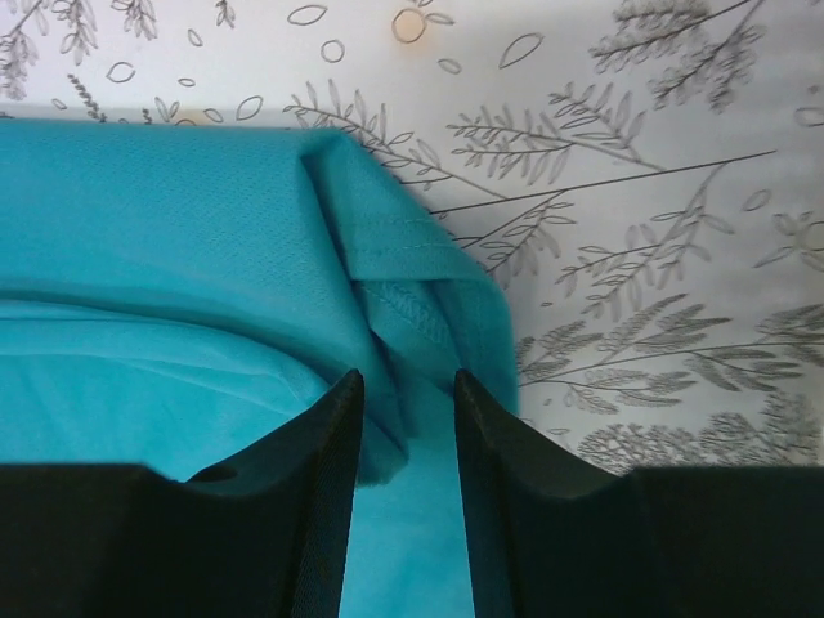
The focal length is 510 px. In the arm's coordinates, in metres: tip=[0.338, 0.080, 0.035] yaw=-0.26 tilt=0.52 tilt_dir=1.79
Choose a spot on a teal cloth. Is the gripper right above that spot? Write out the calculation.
Teal cloth: at (198, 276)
Where the gripper would land: (417, 361)
Error right in the image ~ -0.070 m
Error up in the image ~ 0.024 m
Image right, in the arm's axes = (cos(yaw), sin(yaw)) = (cos(-0.26), sin(-0.26)) = (0.966, -0.257)
Image up, in the arm's axes = (-sin(yaw), cos(yaw)) = (0.257, 0.966)
Move = error right * image right + error up * image up = -0.070 * (0.966, -0.257) + 0.024 * (0.257, 0.966) = (-0.061, 0.041) m
Target = tip + move = (0.338, 0.080) + (-0.061, 0.041) = (0.277, 0.121) m
Length of the move = sqrt((-0.061)**2 + 0.041**2) = 0.073 m
Lined up (within 0.02 m)? 0.073 >= 0.02, so no
